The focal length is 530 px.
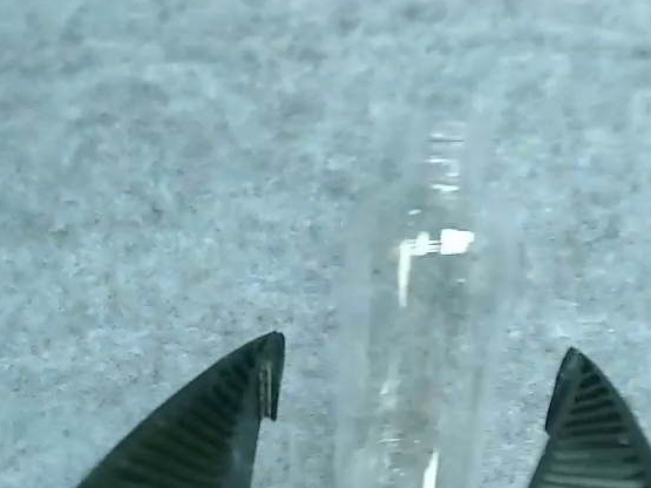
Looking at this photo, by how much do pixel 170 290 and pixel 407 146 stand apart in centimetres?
8.1

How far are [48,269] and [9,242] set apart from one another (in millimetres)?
13

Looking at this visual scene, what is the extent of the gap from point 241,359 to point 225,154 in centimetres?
5.8

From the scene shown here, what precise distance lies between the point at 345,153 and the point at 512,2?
5.3cm

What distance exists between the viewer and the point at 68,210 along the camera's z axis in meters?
0.150

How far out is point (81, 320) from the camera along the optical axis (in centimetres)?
16.3

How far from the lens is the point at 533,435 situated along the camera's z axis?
17.4cm

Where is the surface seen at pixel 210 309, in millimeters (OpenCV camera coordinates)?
(-35, 20, 160)

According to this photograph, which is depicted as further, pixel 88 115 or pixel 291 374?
pixel 291 374

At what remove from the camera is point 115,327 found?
163 millimetres

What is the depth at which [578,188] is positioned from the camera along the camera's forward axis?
143mm

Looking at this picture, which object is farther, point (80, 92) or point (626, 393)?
point (626, 393)

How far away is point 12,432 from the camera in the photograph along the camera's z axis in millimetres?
179

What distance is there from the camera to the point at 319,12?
0.129 metres

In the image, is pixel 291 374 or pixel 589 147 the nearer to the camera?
pixel 589 147

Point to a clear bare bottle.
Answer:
[432, 263]

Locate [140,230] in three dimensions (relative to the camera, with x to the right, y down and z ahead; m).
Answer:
(-0.053, -0.004, 0.151)

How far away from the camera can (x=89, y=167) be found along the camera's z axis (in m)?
0.145
